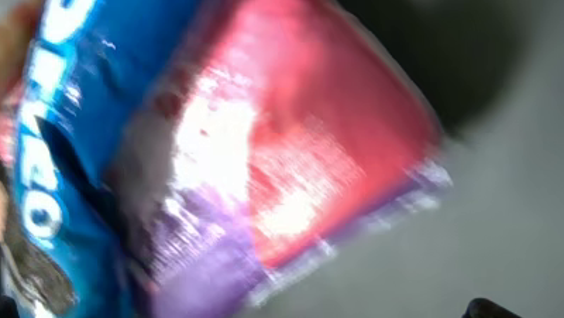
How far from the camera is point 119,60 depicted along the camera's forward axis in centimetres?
10.4

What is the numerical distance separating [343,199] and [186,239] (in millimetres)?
54

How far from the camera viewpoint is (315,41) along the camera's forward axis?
0.120 meters

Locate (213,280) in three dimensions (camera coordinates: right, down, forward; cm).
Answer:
(-2.3, 4.1, 15.3)

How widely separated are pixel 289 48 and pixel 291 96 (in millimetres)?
13

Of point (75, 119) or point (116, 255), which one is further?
point (116, 255)

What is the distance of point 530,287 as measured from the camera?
0.183 metres

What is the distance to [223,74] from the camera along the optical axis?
125mm

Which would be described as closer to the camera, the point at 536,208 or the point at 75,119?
the point at 75,119

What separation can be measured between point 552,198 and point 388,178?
0.083 meters

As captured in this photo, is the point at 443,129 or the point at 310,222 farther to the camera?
the point at 443,129

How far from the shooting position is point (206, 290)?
6.13 inches

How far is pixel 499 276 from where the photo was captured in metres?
0.186

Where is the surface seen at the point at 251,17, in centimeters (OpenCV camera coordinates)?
(-0.8, -3.6, 11.8)

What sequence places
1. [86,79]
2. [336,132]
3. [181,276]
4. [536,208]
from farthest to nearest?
[536,208] > [181,276] > [336,132] > [86,79]

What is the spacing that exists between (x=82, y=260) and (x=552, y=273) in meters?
0.167

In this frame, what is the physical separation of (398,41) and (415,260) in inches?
3.47

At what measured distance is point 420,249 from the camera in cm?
19.2

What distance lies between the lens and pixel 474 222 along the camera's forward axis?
183 millimetres

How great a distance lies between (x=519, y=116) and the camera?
0.170 m

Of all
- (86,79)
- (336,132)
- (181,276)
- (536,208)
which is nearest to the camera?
(86,79)

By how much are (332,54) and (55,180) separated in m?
0.079

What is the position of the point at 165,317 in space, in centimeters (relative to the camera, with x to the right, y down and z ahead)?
(-4.3, 5.9, 16.6)
